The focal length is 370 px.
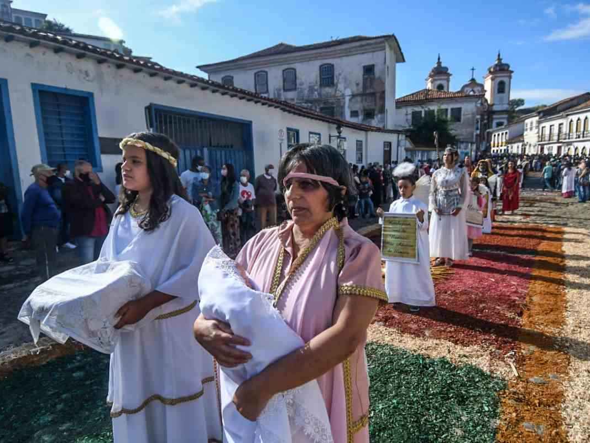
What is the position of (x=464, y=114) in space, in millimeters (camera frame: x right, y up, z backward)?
(18524, 11632, -39903)

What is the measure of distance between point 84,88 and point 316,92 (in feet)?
79.7

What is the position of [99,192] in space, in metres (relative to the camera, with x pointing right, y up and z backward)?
(-2.90, 0.43, -5.65)

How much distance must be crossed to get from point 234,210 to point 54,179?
333cm

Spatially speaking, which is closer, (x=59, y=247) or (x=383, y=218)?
(x=383, y=218)

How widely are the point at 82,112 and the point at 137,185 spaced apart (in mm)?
7233

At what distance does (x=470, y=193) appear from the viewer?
23.3 feet

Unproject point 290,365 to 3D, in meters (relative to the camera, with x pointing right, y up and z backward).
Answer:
(-0.02, -0.49, -1.27)

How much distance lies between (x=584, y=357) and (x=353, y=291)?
3429mm

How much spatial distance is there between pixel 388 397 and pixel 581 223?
11.0 metres

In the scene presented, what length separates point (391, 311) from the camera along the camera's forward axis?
191 inches

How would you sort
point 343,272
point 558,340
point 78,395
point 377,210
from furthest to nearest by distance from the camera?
point 377,210 > point 558,340 > point 78,395 > point 343,272

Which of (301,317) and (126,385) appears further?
(126,385)

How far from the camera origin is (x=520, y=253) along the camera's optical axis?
758cm

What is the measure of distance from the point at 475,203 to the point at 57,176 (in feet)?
27.1

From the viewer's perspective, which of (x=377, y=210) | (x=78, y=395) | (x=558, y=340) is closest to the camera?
(x=78, y=395)

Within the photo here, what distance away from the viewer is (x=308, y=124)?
17.2 meters

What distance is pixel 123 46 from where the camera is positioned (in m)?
26.2

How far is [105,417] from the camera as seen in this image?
289 cm

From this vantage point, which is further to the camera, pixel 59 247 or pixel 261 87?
pixel 261 87

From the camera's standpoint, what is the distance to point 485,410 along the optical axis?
9.12 ft

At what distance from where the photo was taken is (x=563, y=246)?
805cm

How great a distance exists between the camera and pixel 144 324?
6.89ft
